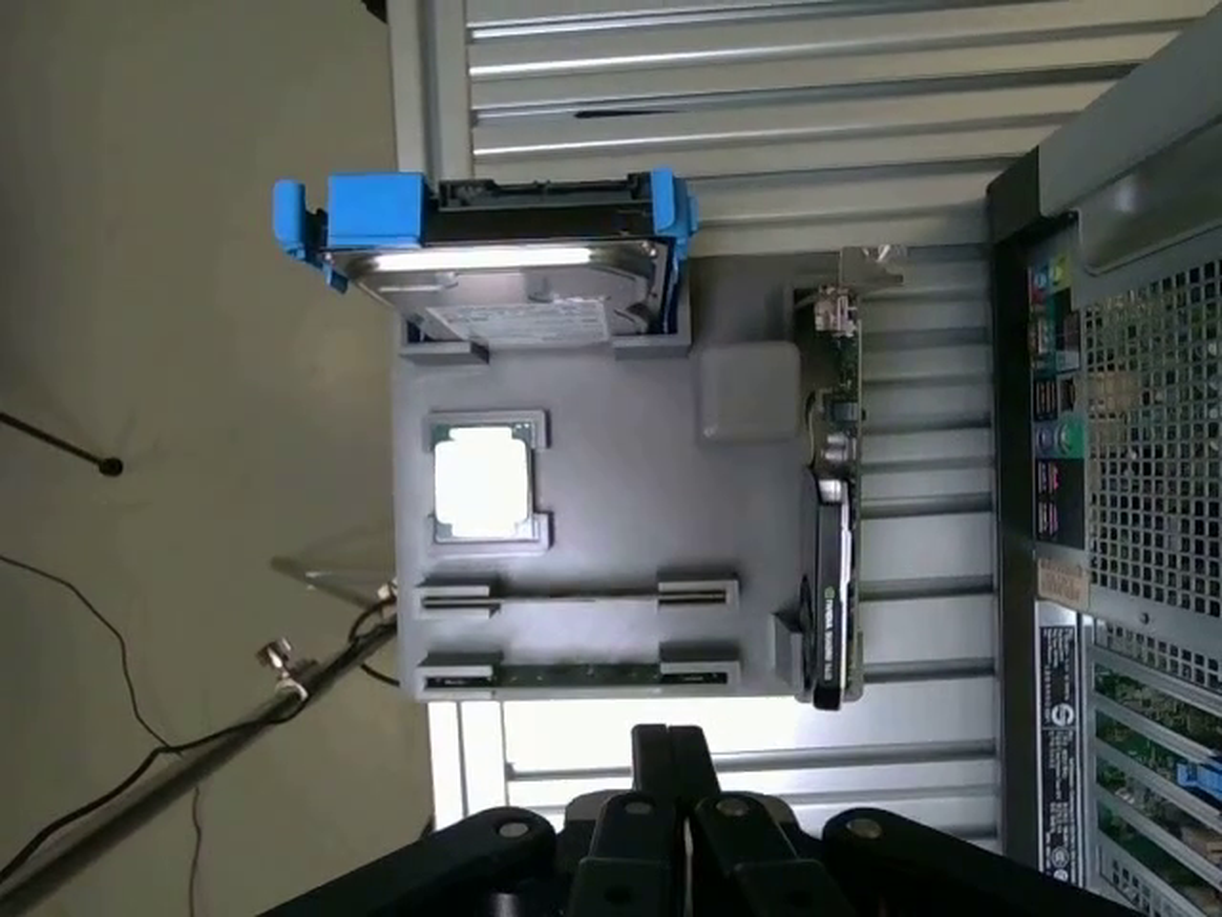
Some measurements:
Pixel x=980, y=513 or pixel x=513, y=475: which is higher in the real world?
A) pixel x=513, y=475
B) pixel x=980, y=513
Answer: A) pixel x=513, y=475
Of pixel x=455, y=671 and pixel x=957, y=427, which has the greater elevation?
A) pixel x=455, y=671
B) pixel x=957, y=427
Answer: A) pixel x=455, y=671
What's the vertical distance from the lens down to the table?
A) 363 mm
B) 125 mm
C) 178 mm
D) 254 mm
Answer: A) 363 mm
